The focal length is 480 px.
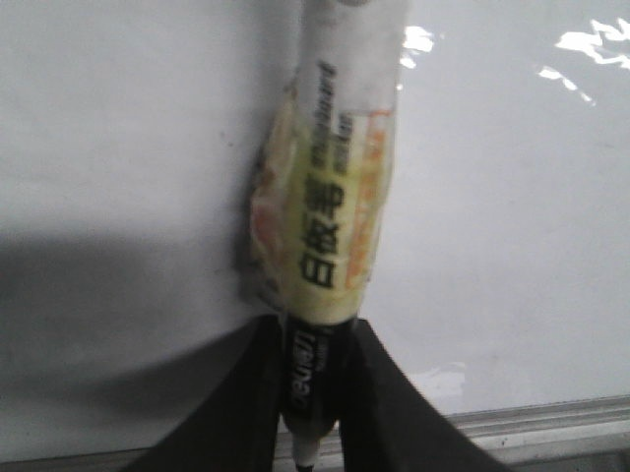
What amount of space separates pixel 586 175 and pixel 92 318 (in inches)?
4.69

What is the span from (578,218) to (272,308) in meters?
0.079

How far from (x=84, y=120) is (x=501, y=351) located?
4.69 inches

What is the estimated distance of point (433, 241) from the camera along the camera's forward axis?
117mm

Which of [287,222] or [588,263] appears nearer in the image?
[287,222]

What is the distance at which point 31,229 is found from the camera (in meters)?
0.097

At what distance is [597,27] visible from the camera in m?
0.102

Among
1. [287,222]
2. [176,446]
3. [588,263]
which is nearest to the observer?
[176,446]

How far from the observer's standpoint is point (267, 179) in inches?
3.56

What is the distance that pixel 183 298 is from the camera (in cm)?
11.0

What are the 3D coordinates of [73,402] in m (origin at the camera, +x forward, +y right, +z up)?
(0.117, -0.058, -0.045)

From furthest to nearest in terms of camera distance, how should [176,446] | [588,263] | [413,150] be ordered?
1. [588,263]
2. [413,150]
3. [176,446]

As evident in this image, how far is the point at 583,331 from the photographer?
139 mm

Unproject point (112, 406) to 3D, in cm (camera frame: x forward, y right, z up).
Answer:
(12.0, -5.0, -4.6)

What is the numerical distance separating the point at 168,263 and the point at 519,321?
0.306ft

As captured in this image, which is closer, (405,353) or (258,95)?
(258,95)

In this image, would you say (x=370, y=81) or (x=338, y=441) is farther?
(x=338, y=441)

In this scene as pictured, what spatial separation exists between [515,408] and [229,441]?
4.41 inches

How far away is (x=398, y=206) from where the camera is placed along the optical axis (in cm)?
11.1

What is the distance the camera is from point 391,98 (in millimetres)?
73

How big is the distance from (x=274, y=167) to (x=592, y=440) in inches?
5.56

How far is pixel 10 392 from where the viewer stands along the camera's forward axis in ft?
0.371

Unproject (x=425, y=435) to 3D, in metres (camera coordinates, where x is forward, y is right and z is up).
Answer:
(0.070, 0.016, -0.031)
